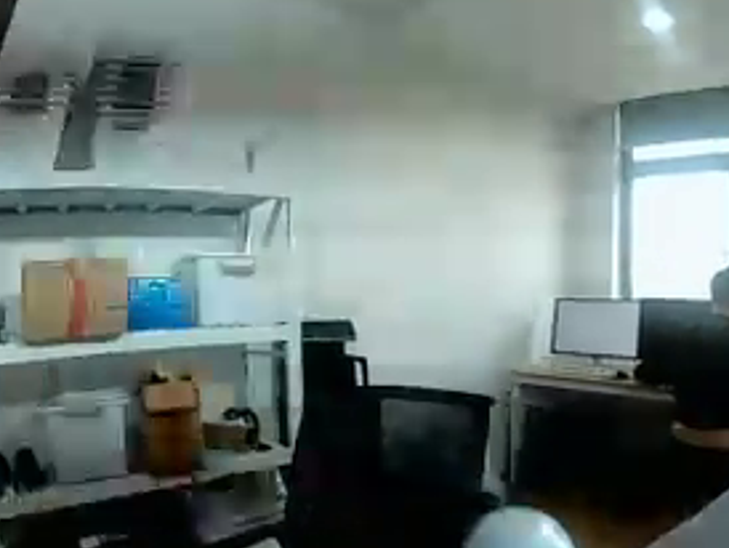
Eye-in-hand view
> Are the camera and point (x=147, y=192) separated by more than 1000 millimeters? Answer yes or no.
Yes
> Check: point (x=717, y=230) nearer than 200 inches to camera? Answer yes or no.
Yes
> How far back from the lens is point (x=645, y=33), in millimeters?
2386
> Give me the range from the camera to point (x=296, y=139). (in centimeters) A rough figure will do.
247
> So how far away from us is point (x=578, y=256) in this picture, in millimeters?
3368
